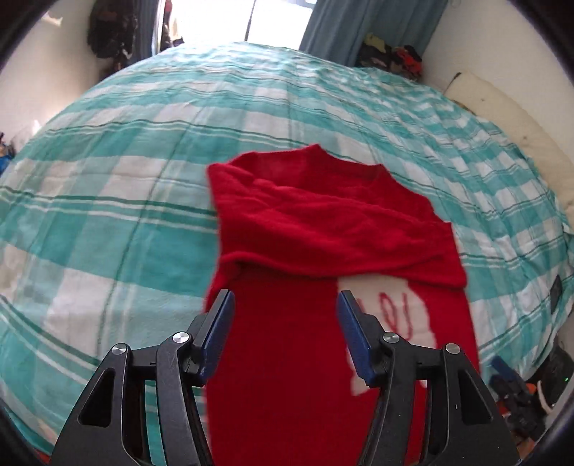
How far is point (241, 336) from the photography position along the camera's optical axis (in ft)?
0.53

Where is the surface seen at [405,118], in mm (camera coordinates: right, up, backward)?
(488, 478, -702)

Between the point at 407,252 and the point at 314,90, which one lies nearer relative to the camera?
the point at 407,252

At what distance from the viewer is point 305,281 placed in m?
0.20

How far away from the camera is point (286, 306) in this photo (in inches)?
7.23

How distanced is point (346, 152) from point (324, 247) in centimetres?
24.8

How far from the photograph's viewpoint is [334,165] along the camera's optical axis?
0.34m

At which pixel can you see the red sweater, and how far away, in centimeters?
(323, 244), 22.4 centimeters

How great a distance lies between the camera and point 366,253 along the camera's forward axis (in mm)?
233

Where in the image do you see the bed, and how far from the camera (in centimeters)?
[108, 201], 20.9 centimeters

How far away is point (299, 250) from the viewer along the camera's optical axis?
21.4 cm

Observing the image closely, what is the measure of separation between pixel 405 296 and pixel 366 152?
311mm

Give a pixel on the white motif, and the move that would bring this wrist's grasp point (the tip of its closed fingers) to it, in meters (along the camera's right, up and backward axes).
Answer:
(391, 315), offset (0.110, -0.046, -0.068)

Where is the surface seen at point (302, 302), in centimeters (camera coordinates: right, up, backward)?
(1.6, -5.7, -18.9)

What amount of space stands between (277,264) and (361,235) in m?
0.11

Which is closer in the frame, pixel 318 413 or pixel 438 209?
pixel 318 413

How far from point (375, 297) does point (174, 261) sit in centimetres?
20.2

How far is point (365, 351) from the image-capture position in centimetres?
7.1

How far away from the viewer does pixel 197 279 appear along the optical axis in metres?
0.19

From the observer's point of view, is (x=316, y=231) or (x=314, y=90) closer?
(x=316, y=231)
